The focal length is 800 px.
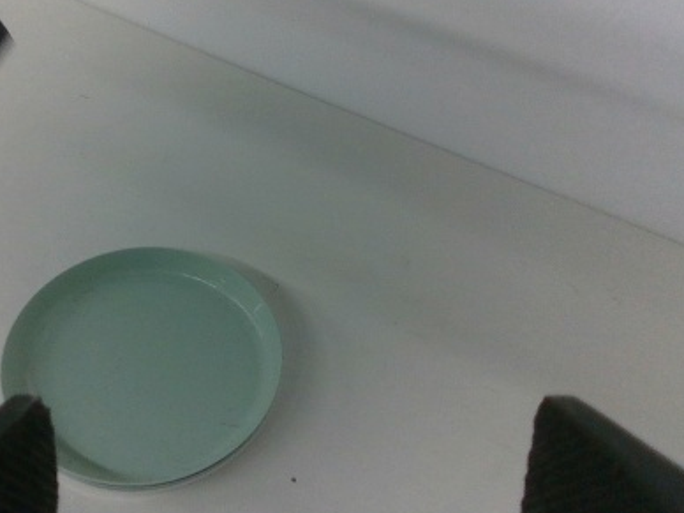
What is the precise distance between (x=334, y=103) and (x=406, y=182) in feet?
0.384

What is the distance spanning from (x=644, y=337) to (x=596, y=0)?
250mm

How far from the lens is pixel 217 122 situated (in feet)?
2.371

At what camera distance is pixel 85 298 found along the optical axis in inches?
22.56

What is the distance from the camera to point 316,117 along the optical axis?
0.744 m

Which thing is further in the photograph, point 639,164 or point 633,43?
point 639,164

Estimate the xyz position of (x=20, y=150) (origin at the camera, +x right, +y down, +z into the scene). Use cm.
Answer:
(-28.0, -9.2, 67.0)

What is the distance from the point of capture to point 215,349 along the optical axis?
0.566m

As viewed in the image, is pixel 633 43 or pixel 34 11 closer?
pixel 633 43

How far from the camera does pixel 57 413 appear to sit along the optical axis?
521 mm

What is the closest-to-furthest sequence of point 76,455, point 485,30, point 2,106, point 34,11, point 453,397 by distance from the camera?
point 76,455
point 453,397
point 485,30
point 2,106
point 34,11

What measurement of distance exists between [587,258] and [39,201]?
450mm

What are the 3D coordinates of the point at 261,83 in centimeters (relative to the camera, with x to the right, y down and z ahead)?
(-7.7, -16.7, 76.5)

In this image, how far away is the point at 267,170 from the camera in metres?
0.694

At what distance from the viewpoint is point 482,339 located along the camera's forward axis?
0.613 meters

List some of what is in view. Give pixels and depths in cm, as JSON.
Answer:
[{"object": "mint bowl", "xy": [143, 371], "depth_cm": 54.9}]

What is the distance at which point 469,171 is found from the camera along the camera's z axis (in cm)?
72.2

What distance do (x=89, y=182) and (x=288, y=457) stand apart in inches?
11.52
